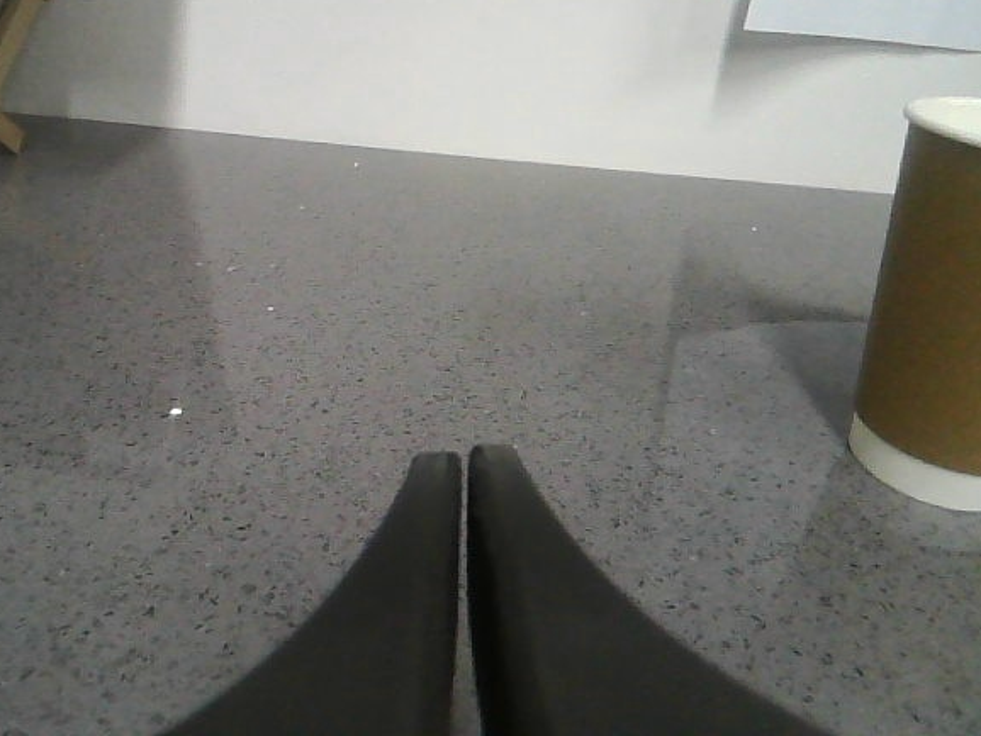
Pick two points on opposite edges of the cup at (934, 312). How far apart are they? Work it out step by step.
Physical size: about 14.2 cm
Opposite edges: (934, 99), (934, 502)
Size in the image = 502 - 99 = 403 px
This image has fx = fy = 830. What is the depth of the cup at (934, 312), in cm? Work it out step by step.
Distance from the camera = focal length * physical size / size in the image = 830 * 14.2 / 403 = 29.2 cm
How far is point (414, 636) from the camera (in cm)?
7.2
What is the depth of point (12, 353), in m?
0.336
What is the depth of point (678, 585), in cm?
24.4
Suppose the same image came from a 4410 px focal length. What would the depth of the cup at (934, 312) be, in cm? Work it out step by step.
Distance from the camera = focal length * physical size / size in the image = 4410 * 14.2 / 403 = 155.4 cm
